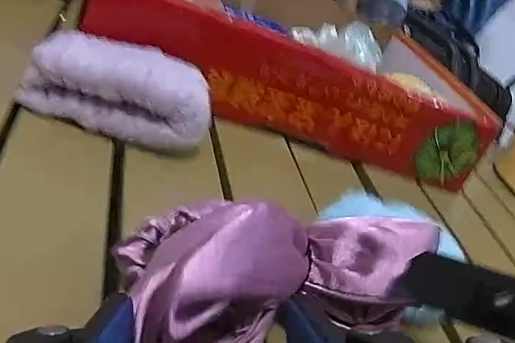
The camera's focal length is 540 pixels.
Prompt: Give an estimate of the overall length of the folded lilac towel near <115, 90>. In inches, please.
Response: From one end to the other, the folded lilac towel near <115, 90> is roughly 4.0 inches.

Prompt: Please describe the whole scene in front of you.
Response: I see a slatted, light-coloured surface with a crumpled, shiny purple cloth close to my gripper and something fluffy and light blue just behind it. A fuzzy, folded lilac item lies on the left. Farther back is an open red box with yellow lettering and a green design, holding various items.

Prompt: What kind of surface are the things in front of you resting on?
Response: A light tan slatted surface with dark gaps

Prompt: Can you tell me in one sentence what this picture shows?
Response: A shiny purple piece of fabric is bunched up near the gripper, with a fluffy light blue item behind it, a folded lilac towel-like item to the left and a red box of assorted things at the back.

Prompt: Is the folded lilac towel near <115, 90>'s width under 1 inch?
Response: no

Prompt: Is it the folded lilac towel near <115, 90> or the red cardboard box near <290, 100> that's farther from the camera?
Response: In terms of distance to the camera, between the folded lilac towel near <115, 90> and the red cardboard box near <290, 100> the larger belongs to the red cardboard box.

